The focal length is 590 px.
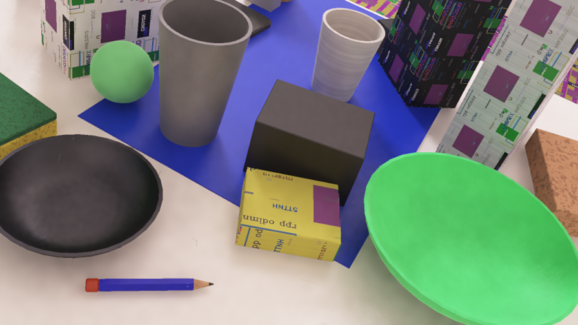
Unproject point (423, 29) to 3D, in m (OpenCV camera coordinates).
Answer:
(0.144, -0.142, 0.629)

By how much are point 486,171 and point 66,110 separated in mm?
385

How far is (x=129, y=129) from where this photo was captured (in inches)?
20.77

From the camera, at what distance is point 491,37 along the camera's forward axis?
622 mm

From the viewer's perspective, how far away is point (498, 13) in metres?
0.602

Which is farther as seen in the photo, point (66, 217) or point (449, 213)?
point (449, 213)

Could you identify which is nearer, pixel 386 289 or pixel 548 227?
pixel 386 289

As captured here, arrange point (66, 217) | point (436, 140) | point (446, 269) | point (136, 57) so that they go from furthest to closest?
point (436, 140) → point (136, 57) → point (446, 269) → point (66, 217)

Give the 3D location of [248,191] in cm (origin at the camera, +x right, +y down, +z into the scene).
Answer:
(-3.2, 2.3, 47.1)

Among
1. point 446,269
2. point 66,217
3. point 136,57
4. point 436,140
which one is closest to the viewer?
point 66,217

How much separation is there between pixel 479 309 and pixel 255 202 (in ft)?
0.642

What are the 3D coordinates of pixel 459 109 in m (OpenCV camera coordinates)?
(0.162, -0.051, 0.558)

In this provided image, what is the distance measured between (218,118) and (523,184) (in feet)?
1.066

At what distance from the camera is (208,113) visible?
1.652 ft

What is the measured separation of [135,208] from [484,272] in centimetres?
29.2

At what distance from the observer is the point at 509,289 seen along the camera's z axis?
19.17 inches

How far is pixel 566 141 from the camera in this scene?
640mm

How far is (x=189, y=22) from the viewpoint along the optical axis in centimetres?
50.8

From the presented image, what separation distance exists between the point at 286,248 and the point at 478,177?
20.3 cm

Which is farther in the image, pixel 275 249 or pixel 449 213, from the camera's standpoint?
pixel 449 213

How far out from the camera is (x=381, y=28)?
606mm

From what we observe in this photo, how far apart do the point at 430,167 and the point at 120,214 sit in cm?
27.6

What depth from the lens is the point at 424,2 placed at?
2.060 feet
